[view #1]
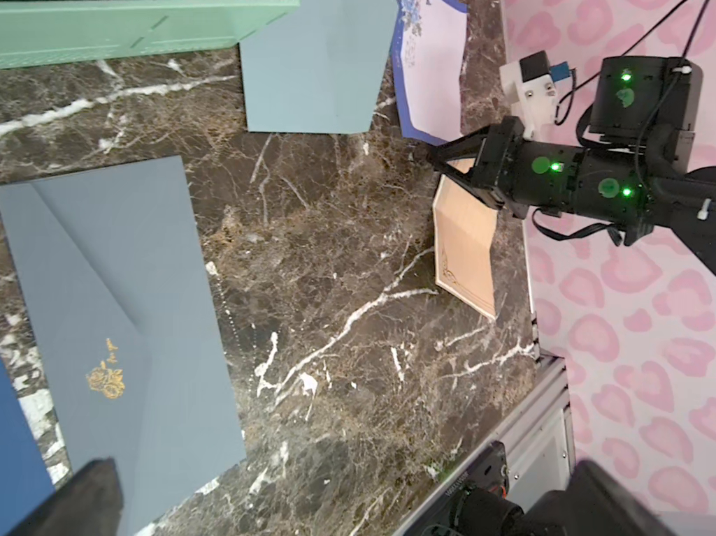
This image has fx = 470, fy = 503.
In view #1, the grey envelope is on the left.
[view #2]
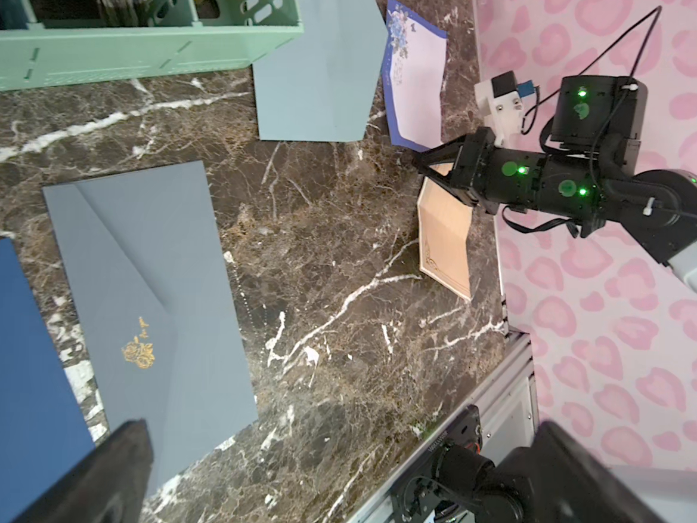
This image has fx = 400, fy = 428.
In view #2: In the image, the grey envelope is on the left.
